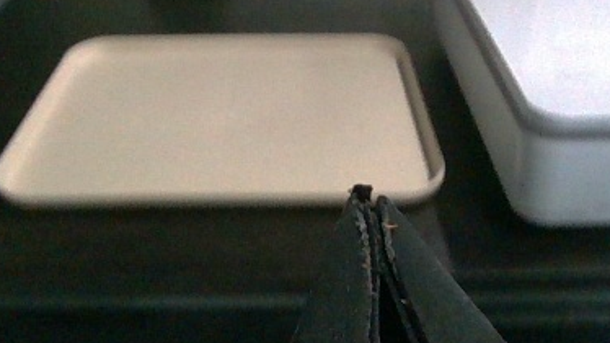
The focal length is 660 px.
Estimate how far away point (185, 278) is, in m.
0.37
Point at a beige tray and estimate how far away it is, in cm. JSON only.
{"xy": [235, 120], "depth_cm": 50.1}
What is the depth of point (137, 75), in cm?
56.0
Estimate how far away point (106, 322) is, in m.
0.38
